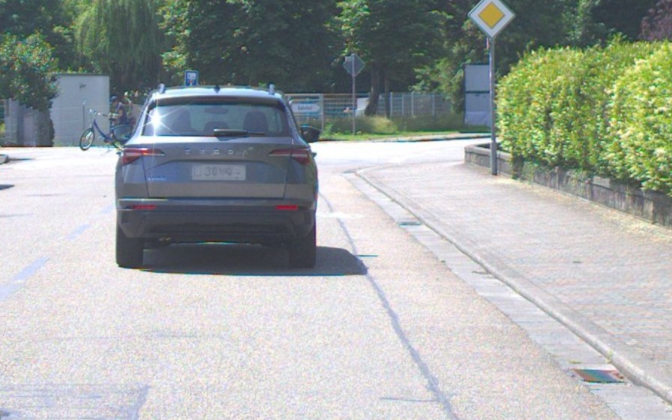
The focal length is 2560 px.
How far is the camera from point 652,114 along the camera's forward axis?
26986mm

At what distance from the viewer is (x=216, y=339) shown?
15.8 meters

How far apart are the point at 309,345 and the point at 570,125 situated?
68.5 ft

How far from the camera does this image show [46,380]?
528 inches

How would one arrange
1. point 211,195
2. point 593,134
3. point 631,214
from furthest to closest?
point 593,134 > point 631,214 > point 211,195

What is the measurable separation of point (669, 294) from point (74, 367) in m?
6.40

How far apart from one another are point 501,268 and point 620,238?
3.12 m

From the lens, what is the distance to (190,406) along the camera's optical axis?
12392mm

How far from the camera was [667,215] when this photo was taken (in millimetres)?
28412

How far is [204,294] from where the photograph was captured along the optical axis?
1942 centimetres

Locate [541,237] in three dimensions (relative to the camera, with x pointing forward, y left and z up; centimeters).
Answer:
(2680, -213, -28)

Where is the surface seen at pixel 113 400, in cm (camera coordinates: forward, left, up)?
(1256, 109, -93)

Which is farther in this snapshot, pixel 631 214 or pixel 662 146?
pixel 631 214

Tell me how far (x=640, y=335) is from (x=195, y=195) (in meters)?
6.44

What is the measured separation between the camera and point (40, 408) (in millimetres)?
12142

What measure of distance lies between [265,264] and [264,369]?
8700 millimetres

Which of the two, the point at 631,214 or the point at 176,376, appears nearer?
the point at 176,376

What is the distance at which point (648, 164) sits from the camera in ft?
92.4

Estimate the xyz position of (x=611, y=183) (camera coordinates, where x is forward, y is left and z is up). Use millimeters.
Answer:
(33157, -3542, 339)

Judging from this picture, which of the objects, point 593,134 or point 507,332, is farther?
point 593,134

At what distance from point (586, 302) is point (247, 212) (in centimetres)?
391

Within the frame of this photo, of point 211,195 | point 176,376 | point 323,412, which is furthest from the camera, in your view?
point 211,195

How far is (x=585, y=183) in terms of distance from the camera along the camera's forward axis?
35.9m
